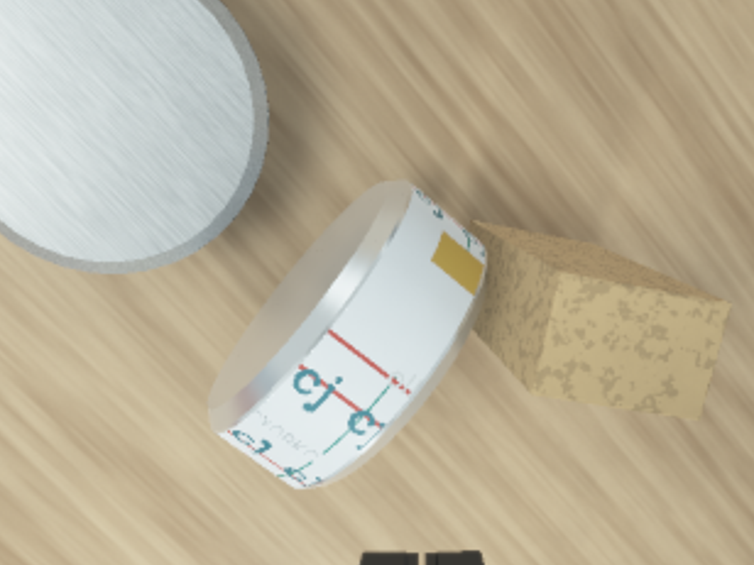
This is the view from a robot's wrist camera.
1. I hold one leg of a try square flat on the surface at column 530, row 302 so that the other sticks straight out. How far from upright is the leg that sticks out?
90 deg
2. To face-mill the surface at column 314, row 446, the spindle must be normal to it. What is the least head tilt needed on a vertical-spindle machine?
31 deg
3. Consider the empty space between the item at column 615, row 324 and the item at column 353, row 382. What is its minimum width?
0.4 cm
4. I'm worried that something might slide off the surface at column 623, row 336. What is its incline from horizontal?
0 deg
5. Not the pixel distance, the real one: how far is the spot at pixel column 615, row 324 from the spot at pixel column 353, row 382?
6.1 cm
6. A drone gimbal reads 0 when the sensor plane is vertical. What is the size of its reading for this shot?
77 deg
